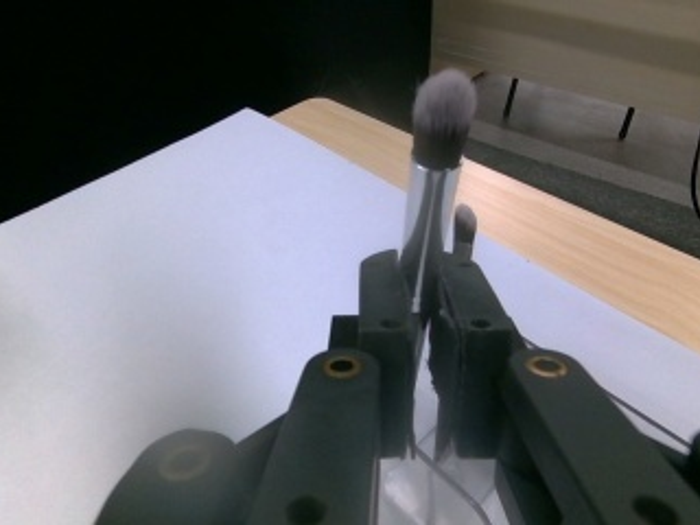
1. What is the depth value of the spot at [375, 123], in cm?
55 centimeters
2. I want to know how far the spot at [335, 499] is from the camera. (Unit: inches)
2 inches
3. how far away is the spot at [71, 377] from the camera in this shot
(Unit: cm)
32 centimeters
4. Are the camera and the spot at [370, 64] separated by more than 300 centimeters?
no
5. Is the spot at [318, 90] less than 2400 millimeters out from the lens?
yes
